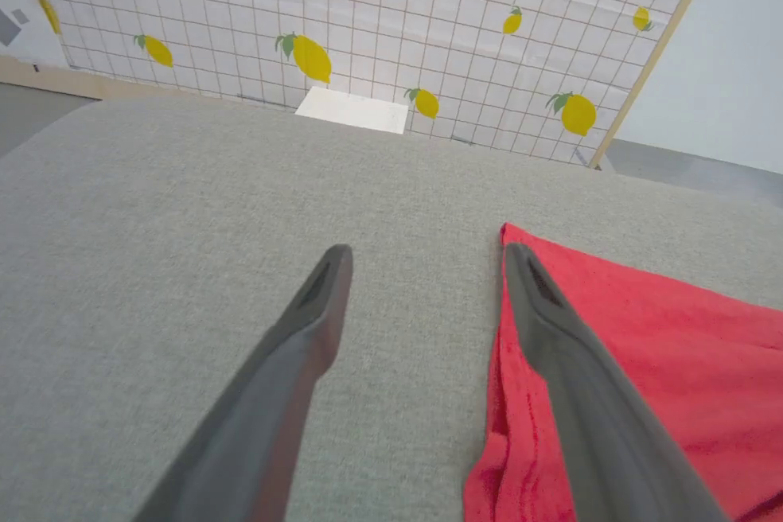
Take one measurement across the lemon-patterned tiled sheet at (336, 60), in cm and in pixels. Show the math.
Real size ≈ 125.4 cm
Edge pixels: (69, 60), (648, 60)
Apparent size = 648 - 69 = 579 px
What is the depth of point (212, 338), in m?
0.20
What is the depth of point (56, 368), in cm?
17.8
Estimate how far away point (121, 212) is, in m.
0.25
